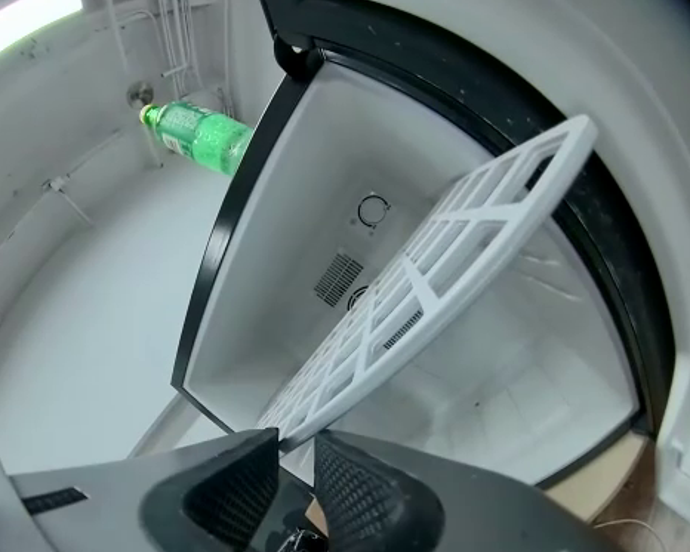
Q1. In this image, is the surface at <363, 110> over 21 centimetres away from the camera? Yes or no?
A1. no

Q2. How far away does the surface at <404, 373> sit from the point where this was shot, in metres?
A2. Roughly 0.385 metres.

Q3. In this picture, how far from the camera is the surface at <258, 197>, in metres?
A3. Roughly 0.153 metres.

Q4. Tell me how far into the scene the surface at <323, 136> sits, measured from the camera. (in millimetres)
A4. The camera is 173 millimetres from the surface at <323, 136>.

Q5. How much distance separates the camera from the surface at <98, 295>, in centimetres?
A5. The depth is 88.9 centimetres.

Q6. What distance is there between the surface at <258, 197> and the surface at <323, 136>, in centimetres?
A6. The distance is about 7.5 centimetres.

